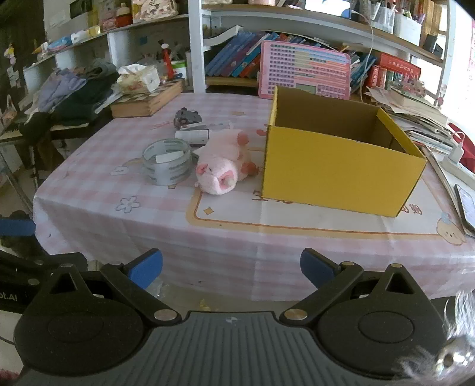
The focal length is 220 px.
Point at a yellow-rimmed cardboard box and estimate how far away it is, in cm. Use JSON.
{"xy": [334, 153], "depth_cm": 25.4}
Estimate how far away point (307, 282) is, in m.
0.31
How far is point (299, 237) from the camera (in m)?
0.28
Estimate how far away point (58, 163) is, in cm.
65.9
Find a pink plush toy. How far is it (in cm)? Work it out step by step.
Position in the image: (225, 162)
Opposite edges: (195, 170), (249, 153)
Size in pixels = √((249 − 195)² + (170 − 153)²) = 57 px
Physical size ≈ 8.6 cm
Depth = focal length × physical size ÷ size in pixels = 220 × 8.6 ÷ 57 = 33.2 cm
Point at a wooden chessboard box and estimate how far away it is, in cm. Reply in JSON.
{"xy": [141, 105], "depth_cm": 56.1}
